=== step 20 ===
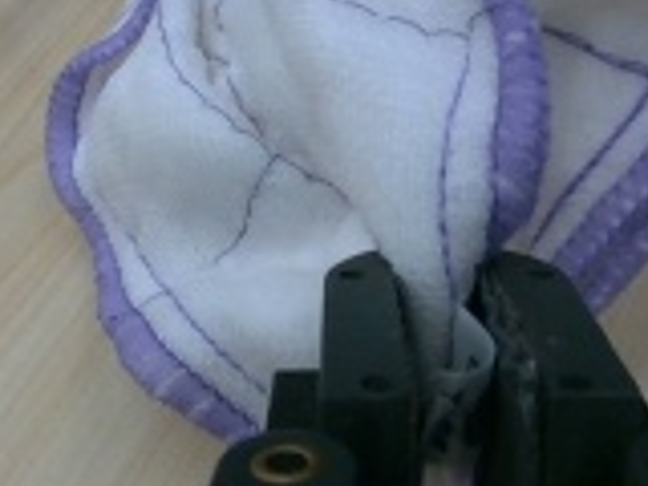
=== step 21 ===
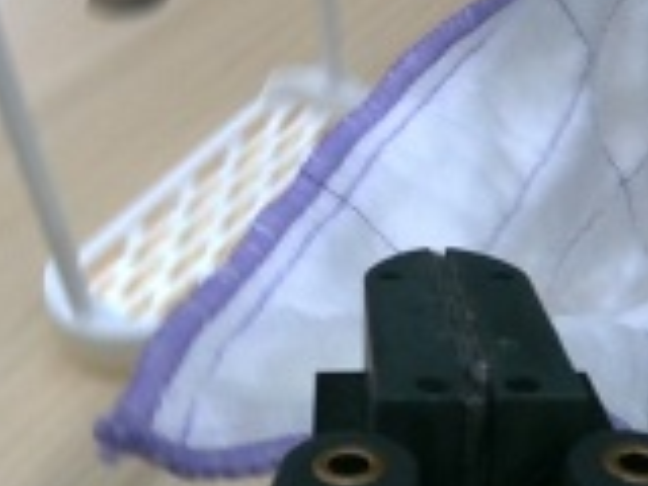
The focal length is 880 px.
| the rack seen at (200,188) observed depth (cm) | 36.9 |
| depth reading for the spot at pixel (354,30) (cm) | 47.5 |
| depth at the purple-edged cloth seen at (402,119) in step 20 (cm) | 10.0 |
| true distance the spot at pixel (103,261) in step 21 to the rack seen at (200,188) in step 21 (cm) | 5.3 |
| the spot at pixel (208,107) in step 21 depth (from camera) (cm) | 43.1 |
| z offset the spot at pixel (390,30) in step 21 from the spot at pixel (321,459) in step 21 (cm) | 40.2 |
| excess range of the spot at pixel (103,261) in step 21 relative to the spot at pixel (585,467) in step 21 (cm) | 27.1 |
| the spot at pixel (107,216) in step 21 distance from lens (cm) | 37.9 |
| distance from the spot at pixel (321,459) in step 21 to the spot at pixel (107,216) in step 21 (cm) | 32.2 |
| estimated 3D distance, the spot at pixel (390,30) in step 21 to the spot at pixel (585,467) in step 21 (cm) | 42.5 |
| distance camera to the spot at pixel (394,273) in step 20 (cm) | 9.7 |
